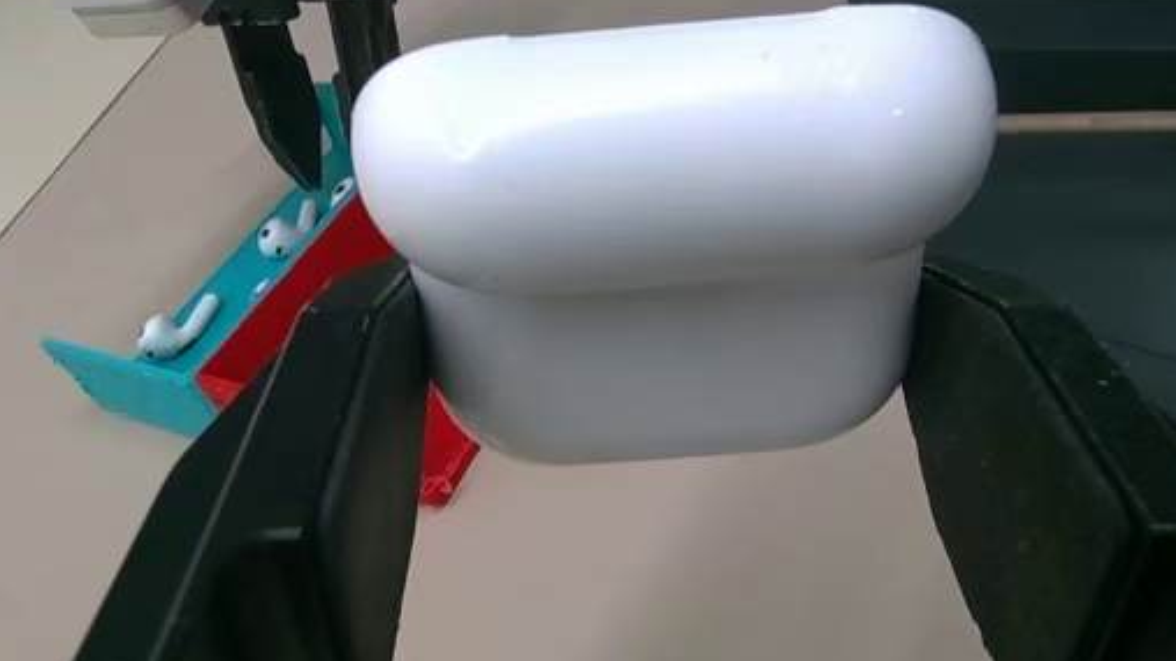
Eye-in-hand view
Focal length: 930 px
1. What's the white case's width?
44 millimeters
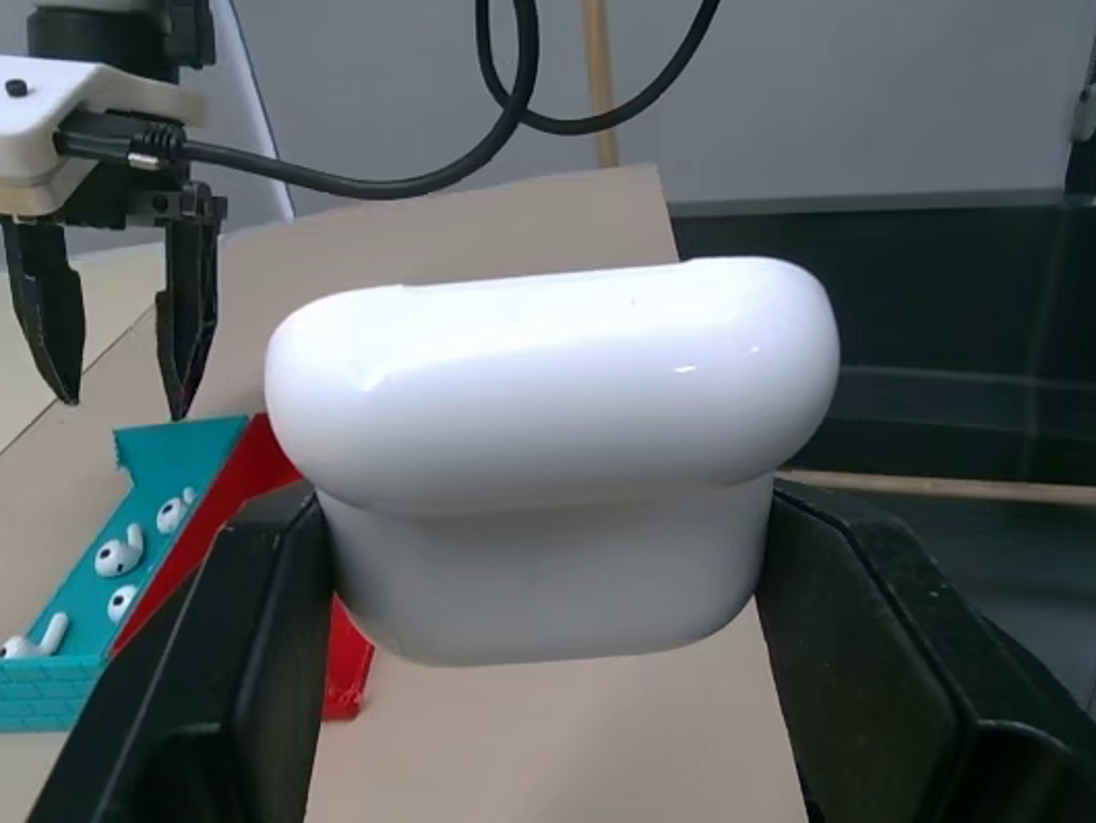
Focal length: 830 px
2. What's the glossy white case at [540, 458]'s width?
44 millimeters
